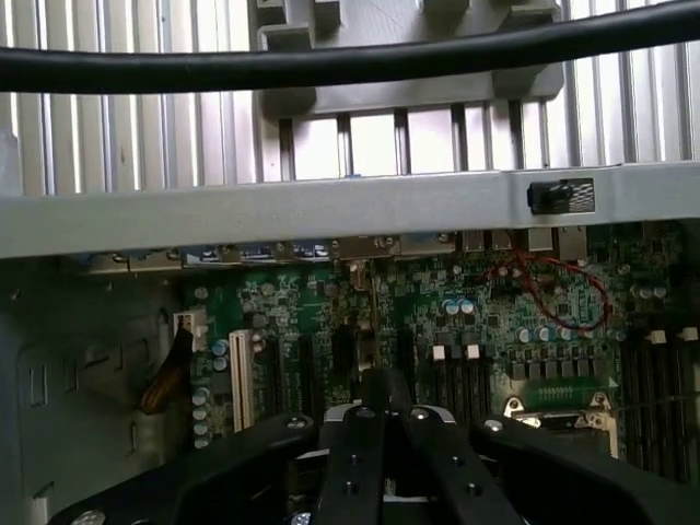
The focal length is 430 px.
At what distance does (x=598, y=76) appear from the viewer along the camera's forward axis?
29.9 centimetres

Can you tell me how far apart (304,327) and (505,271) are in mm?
128

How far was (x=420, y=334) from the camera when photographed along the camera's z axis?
0.27 meters

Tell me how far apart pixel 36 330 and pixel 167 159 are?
0.17 meters

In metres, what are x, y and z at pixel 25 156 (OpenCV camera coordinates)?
(-0.215, -0.074, 0.283)

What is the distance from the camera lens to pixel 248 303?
269 millimetres

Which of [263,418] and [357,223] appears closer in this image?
[357,223]

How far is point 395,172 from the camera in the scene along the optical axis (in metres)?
0.29

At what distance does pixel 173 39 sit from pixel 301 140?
0.11m

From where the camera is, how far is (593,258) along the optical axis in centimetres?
27.5

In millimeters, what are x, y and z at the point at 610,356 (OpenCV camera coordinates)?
(168, 57, 274)

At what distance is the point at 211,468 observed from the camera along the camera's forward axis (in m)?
0.08

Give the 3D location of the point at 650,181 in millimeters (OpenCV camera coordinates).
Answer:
(87, -25, 123)

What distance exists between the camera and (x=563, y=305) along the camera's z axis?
0.894 ft

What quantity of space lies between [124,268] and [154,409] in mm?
84

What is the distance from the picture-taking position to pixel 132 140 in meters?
0.29

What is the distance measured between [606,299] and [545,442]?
216mm

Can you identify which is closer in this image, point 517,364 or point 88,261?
point 88,261

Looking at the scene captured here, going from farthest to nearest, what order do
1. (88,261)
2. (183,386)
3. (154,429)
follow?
(183,386), (154,429), (88,261)

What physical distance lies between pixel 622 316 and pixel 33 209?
31.0cm

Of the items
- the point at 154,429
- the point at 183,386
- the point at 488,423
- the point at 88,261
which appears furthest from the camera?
the point at 183,386

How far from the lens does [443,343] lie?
0.27 m

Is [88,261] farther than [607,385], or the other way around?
[607,385]
